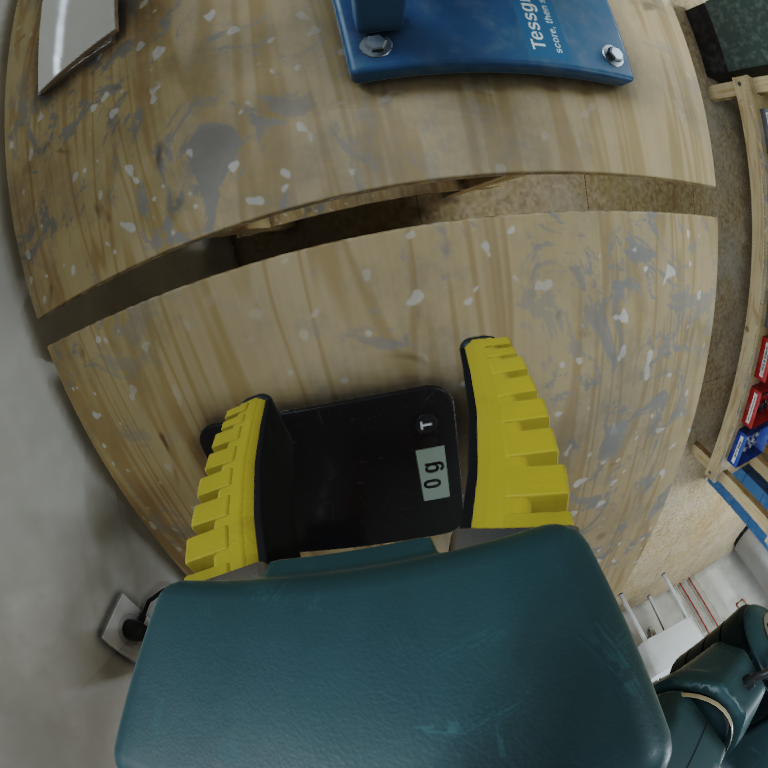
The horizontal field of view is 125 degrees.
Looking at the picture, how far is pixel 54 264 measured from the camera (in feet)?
0.697

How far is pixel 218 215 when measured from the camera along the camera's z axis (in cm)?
21.4

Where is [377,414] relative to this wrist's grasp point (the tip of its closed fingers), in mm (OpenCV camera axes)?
(1, 16, 127)

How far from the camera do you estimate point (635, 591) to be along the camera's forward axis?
219.5 centimetres

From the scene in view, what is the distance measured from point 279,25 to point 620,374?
409mm

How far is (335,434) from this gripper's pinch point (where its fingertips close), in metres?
0.142

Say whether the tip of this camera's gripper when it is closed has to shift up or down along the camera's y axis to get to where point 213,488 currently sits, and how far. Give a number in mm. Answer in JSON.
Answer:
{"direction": "down", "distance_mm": 23}

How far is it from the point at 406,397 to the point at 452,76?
0.794 ft

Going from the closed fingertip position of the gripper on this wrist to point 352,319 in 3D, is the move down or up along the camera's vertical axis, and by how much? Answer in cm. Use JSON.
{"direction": "up", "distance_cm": 5.4}

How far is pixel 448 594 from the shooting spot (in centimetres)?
4.0

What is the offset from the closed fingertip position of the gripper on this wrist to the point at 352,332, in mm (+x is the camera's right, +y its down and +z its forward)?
(-18, -45, 117)

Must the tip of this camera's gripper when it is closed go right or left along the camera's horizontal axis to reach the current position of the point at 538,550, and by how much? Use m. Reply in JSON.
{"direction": "right", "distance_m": 0.027}

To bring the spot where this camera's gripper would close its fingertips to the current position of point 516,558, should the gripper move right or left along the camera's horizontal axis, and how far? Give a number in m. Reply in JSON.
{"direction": "right", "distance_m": 0.024}

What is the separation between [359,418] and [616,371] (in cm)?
23.8

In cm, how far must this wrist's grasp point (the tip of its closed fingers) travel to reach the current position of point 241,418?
5.1

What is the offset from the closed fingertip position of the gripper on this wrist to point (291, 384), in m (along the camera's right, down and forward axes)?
(-0.068, -0.006, 0.134)

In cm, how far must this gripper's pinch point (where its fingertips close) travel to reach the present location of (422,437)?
14.7

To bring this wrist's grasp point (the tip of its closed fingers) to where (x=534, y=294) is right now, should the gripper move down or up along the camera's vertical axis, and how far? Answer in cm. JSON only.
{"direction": "up", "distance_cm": 7.6}

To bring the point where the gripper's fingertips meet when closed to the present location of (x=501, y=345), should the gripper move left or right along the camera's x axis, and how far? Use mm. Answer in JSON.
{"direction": "right", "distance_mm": 47}

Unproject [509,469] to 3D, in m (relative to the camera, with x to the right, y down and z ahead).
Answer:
(0.027, 0.018, 0.070)
